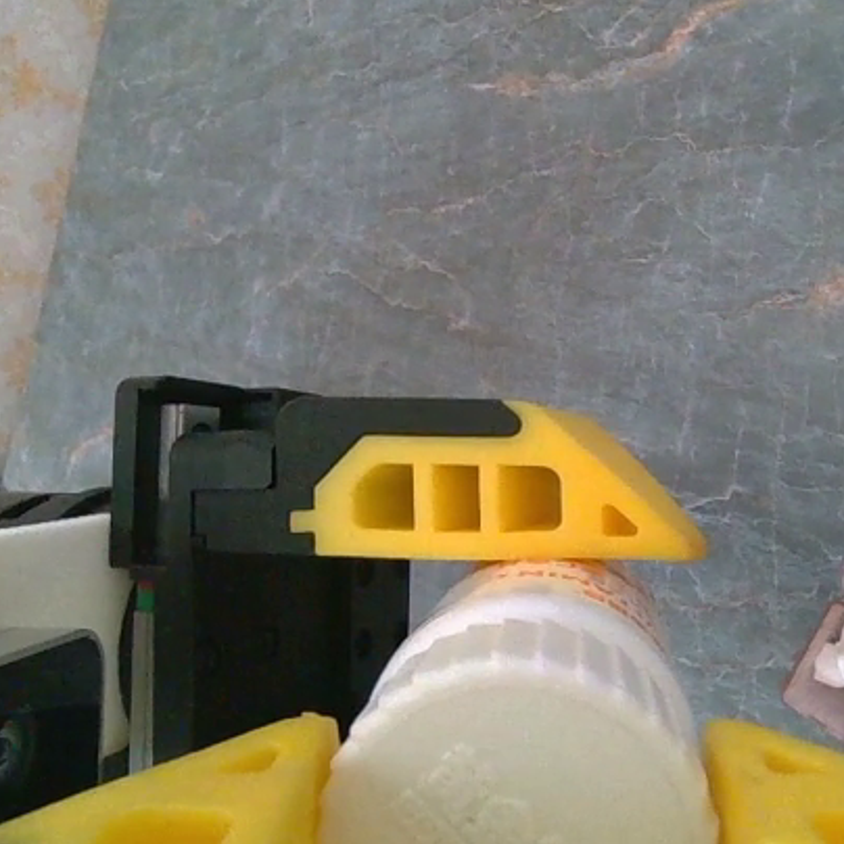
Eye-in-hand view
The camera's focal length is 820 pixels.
1. What's the depth to the white ribbed cap? A rough figure will do. Don't use digits.
eight centimetres
